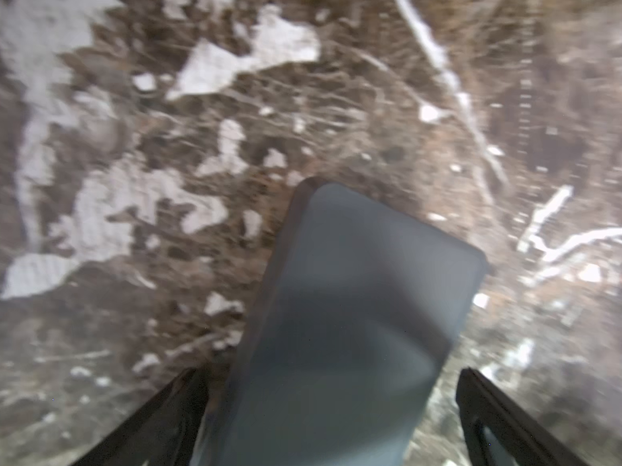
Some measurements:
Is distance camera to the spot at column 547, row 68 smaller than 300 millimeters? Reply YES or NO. YES
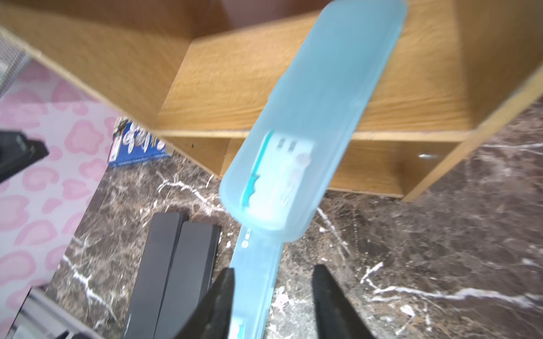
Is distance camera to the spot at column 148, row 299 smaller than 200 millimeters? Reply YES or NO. NO
